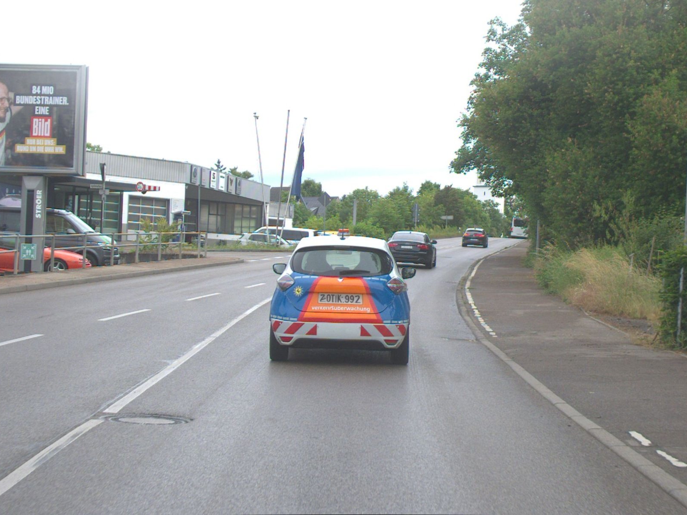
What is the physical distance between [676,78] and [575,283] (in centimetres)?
798

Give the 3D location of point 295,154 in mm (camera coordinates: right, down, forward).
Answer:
(-2401, -5133, 73493)

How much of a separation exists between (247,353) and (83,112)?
21.1m

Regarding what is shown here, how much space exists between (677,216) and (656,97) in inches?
216

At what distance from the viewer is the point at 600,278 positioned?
33.0 meters

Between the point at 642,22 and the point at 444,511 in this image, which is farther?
the point at 642,22

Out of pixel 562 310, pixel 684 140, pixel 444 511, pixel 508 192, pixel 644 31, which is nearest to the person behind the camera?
pixel 444 511

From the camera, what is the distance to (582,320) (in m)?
27.3

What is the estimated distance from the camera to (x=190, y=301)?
27.7 meters

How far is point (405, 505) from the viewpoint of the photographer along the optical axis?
8.33 metres

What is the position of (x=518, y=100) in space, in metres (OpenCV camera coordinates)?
(5.35, -4.78, 45.08)

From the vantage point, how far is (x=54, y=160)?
3815 cm

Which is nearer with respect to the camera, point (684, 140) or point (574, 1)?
point (684, 140)

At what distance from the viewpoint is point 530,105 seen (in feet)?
148

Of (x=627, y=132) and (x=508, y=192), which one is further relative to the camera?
(x=508, y=192)

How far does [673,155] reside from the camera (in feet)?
128

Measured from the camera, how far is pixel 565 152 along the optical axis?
43.7 metres

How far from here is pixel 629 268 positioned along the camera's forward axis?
32.3 meters

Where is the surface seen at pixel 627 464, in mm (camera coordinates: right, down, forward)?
(1956, 1413, 10112)

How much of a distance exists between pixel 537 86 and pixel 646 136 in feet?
22.6

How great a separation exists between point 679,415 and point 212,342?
8370mm

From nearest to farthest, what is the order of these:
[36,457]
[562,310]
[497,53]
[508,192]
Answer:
[36,457], [562,310], [497,53], [508,192]

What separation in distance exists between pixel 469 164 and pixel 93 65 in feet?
120
